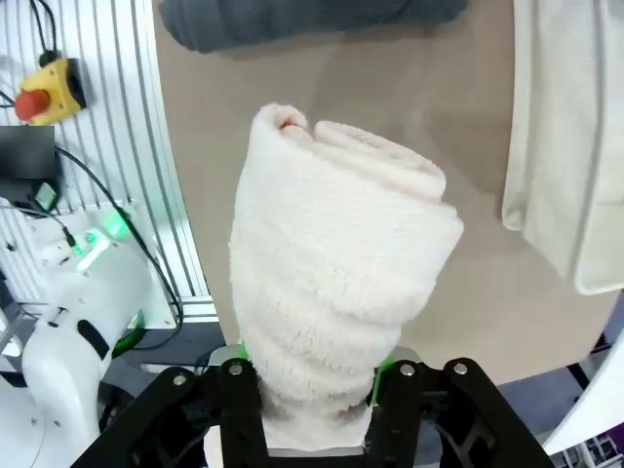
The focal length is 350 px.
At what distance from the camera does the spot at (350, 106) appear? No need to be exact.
28 centimetres
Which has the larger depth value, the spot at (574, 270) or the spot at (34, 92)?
the spot at (34, 92)
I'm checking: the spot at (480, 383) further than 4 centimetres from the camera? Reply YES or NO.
YES
